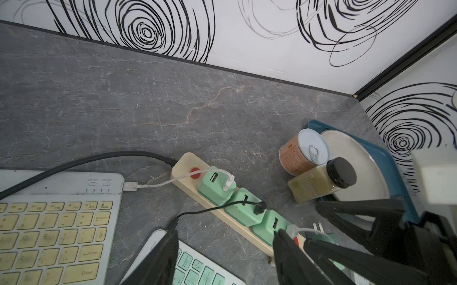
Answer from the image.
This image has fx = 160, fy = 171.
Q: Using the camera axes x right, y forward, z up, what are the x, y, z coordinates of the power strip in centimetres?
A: (-5.5, 22.8, -5.4)
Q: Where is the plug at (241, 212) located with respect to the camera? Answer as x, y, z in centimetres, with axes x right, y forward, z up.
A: (1.8, 18.7, -7.5)
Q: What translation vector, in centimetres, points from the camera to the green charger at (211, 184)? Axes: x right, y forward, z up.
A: (-1.8, 18.9, -4.5)
